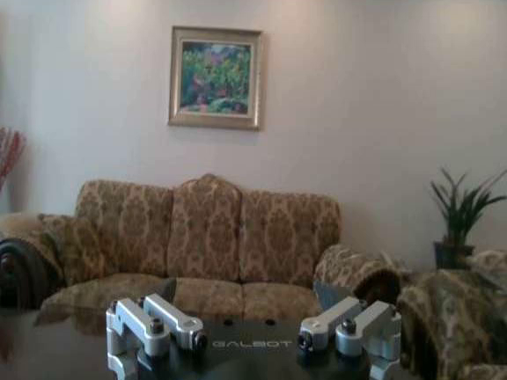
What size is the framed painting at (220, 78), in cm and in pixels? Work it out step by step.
Physical span ≈ 77.0 cm
Opposite edges: (171, 76), (260, 80)
Span in the image = √((260 - 171)² + (80 - 76)²) = 89 px
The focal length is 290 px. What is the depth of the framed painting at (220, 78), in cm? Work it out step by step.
Distance = focal length · physical span / span in the image = 290 · 77.0 / 89 = 250.9 cm
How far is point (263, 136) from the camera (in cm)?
246.8
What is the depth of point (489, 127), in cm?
240.5
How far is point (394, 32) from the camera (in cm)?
244.3
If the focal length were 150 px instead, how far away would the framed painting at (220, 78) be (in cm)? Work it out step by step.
Distance = focal length · physical span / span in the image = 150 · 77.0 / 89 = 129.8 cm
